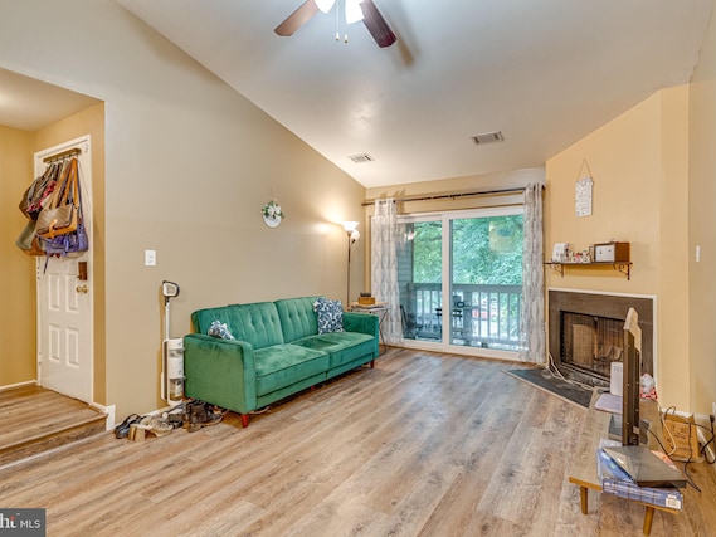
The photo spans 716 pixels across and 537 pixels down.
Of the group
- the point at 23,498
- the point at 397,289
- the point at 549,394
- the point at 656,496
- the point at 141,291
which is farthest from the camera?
the point at 397,289

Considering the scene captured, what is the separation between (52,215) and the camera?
9.75ft

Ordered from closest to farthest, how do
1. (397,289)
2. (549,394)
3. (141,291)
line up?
(141,291)
(549,394)
(397,289)

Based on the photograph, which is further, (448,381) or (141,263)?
(448,381)

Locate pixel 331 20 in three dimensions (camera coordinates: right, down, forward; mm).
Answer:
(-197, -1856, 2803)

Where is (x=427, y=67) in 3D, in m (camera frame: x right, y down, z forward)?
(0.59, -1.71, 3.16)

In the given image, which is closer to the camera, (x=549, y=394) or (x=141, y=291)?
(x=141, y=291)

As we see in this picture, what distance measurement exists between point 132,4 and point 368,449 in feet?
12.4

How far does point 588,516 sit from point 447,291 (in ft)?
11.9

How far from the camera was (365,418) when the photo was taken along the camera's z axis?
3.19m

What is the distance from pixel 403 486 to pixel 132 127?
329cm

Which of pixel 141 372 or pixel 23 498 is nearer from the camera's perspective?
pixel 23 498

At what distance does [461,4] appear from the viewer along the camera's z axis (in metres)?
2.54

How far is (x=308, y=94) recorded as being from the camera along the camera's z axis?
3.78 m

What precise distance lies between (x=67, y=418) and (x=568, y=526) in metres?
3.33

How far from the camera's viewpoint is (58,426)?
2659mm

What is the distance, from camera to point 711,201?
252cm

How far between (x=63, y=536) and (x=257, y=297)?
102 inches

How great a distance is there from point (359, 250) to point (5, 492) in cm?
465

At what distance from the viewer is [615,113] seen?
11.7ft

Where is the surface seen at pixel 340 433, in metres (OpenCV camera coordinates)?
(-0.14, 1.28, 2.90)

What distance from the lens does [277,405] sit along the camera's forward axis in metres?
3.48

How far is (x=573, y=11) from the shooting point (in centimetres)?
248
